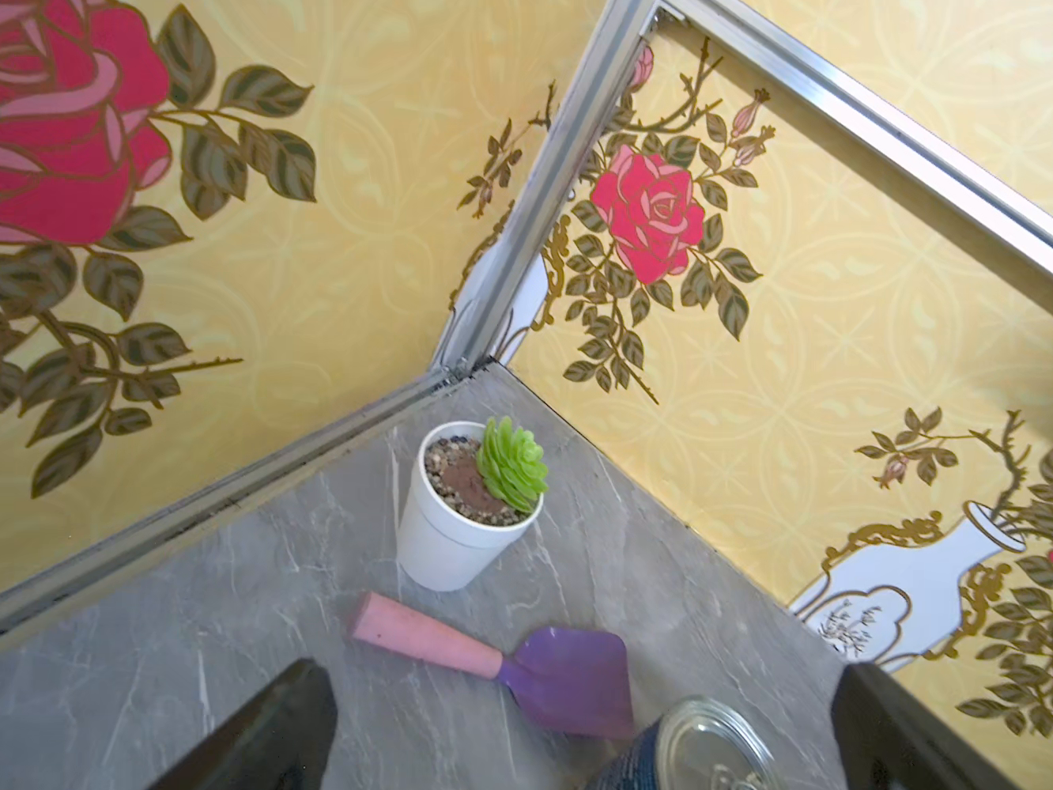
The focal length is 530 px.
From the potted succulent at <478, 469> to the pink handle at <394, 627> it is 10.2 centimetres.
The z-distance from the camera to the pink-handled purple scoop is 37.8 centimetres.
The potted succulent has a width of 8.9 centimetres.
